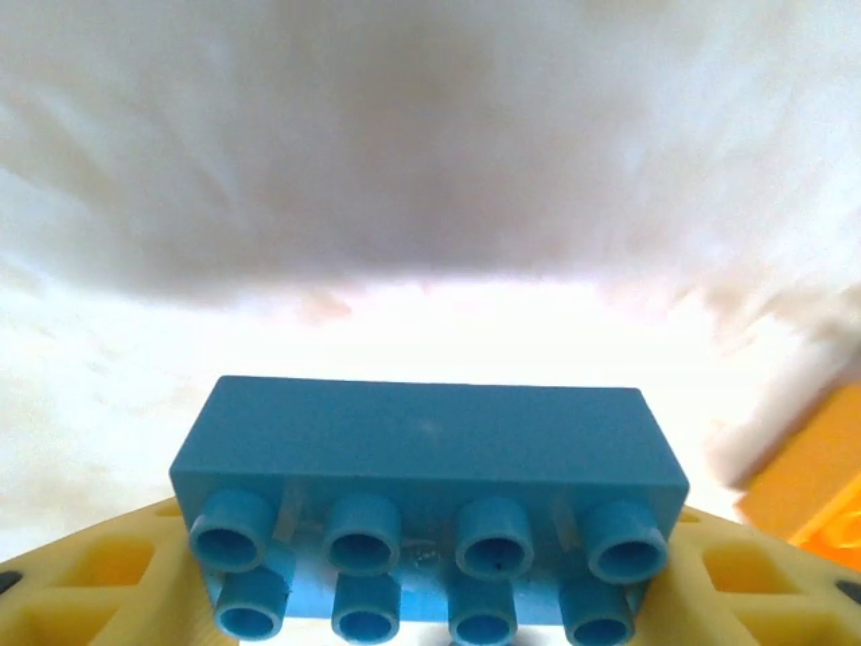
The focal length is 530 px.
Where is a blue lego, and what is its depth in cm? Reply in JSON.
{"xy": [363, 505], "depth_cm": 6.5}
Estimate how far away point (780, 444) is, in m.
0.151
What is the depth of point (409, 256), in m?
0.120
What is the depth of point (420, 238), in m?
0.118
